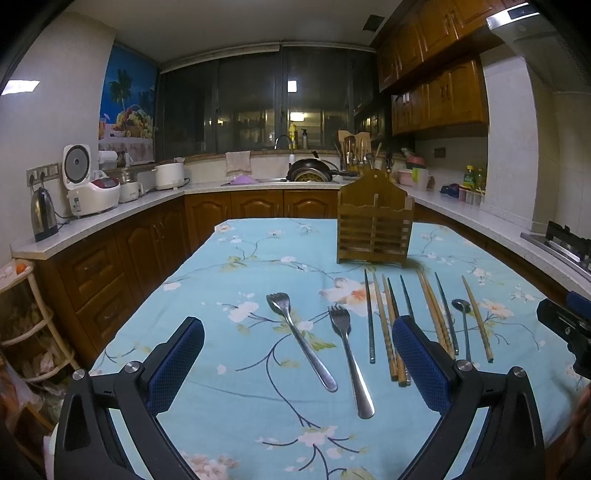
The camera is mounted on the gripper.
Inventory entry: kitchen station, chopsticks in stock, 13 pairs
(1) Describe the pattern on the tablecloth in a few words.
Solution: flowers on branches
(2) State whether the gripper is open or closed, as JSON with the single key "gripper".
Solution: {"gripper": "open"}
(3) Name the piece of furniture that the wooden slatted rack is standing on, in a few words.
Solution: the cloth-covered table
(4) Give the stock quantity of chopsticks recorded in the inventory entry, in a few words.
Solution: 13 pairs
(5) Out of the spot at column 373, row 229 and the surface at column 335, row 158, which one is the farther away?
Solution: the surface at column 335, row 158
